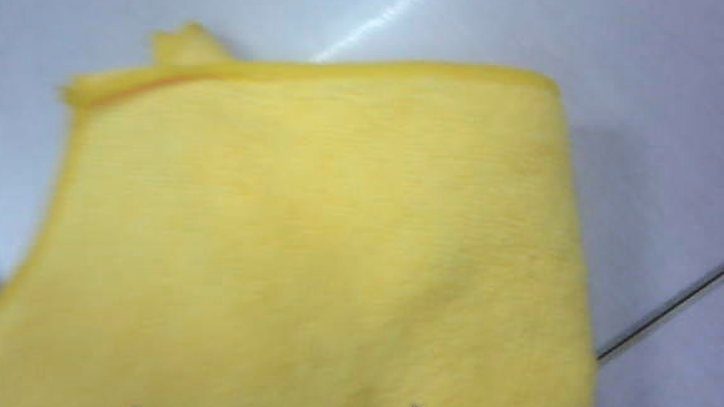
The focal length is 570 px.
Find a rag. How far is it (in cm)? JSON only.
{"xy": [311, 283], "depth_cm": 16.1}
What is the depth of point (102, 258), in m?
0.179
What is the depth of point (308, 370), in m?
0.153
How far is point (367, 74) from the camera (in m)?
0.181
